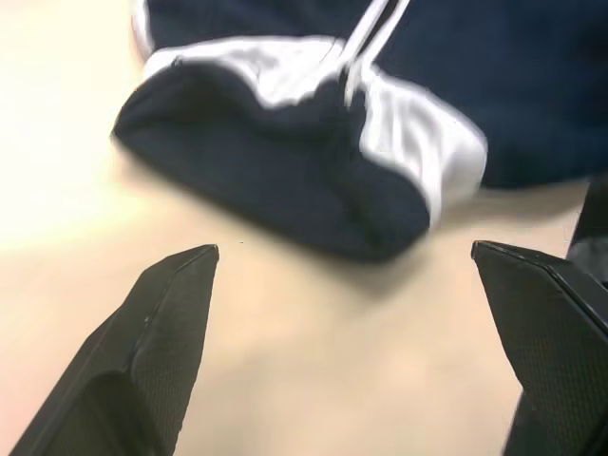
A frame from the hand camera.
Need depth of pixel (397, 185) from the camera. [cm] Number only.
14.3
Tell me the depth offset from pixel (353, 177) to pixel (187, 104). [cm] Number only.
3.4
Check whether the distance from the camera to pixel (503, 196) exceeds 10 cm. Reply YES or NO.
YES
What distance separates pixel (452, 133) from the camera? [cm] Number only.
15.2
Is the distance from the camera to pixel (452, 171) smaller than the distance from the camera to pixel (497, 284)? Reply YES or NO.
NO
